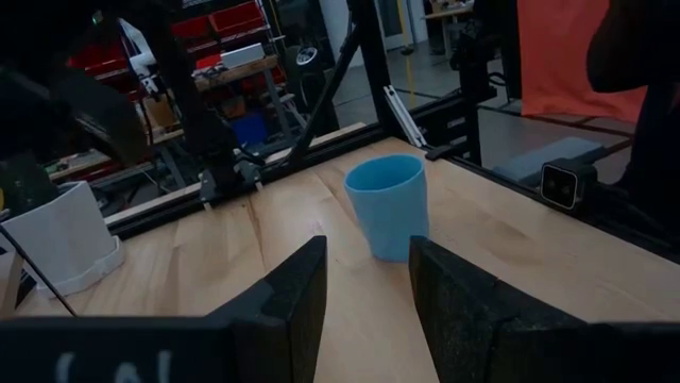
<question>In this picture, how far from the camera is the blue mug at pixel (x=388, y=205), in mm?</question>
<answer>346</answer>
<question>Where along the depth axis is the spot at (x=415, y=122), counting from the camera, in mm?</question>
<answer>768</answer>
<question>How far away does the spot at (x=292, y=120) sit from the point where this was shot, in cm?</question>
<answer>309.4</answer>
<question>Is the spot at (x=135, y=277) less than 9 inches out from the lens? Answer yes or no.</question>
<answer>no</answer>
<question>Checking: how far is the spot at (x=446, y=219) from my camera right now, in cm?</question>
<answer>43.5</answer>
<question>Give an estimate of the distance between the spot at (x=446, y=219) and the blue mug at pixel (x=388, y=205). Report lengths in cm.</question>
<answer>12.5</answer>
